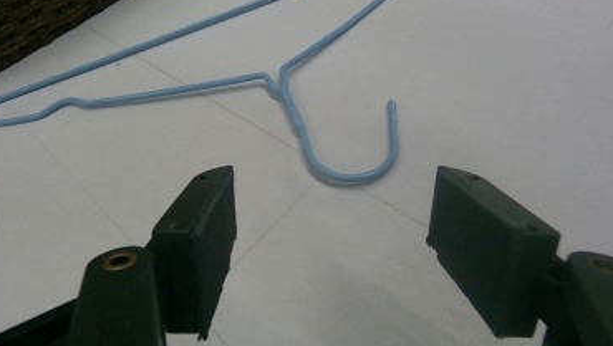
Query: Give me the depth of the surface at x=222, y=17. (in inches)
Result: 11.4
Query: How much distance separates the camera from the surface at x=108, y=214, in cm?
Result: 18.8
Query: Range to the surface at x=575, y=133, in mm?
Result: 179
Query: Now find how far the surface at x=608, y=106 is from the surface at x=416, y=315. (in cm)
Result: 15.0
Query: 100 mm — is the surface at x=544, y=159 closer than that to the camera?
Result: No.
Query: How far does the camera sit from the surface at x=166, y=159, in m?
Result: 0.206
